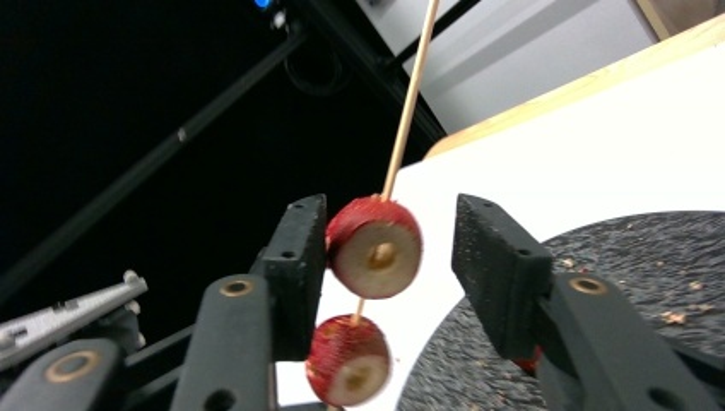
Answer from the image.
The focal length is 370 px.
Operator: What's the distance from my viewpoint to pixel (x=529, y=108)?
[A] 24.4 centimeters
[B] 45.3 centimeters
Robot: B
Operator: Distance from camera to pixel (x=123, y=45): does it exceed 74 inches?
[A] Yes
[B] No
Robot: B
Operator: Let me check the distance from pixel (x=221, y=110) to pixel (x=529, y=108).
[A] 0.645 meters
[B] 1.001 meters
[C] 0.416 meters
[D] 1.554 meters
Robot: B
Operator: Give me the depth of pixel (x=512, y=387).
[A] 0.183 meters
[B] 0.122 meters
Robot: A
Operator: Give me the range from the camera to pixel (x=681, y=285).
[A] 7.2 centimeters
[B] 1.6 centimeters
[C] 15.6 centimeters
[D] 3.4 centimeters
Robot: C
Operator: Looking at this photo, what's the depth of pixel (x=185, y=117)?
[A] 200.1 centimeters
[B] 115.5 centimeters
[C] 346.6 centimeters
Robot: B
